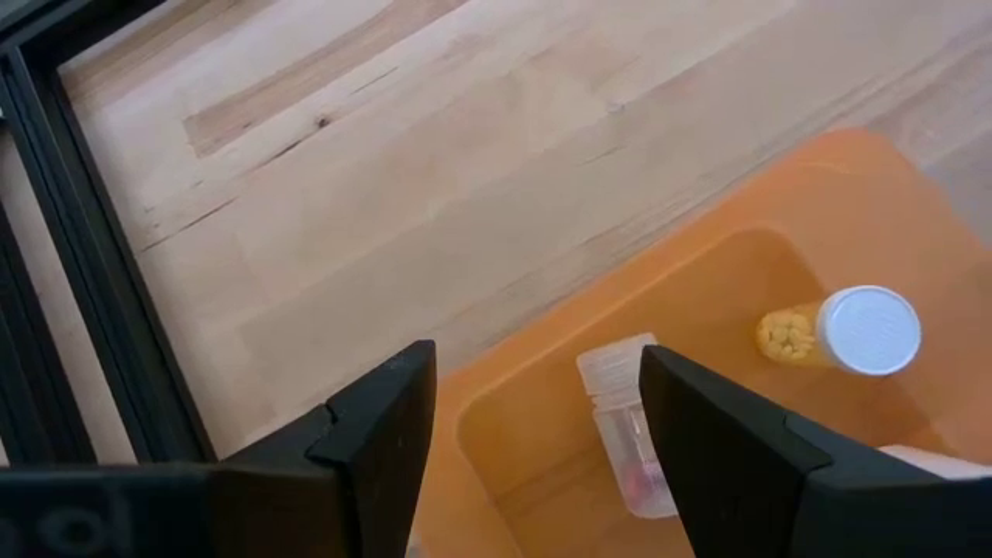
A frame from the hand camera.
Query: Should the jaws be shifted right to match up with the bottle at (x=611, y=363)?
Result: yep
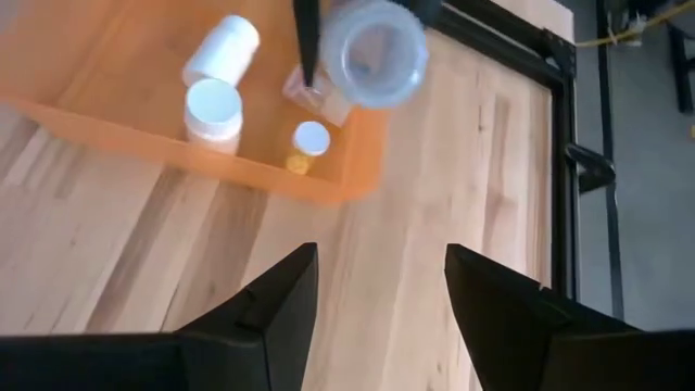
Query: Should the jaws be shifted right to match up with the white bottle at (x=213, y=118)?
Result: nope
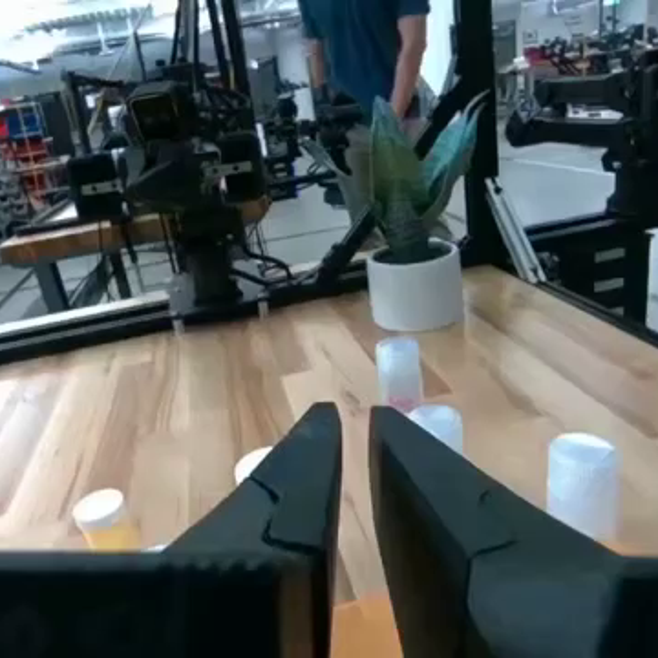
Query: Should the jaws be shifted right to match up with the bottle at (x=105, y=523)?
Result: nope
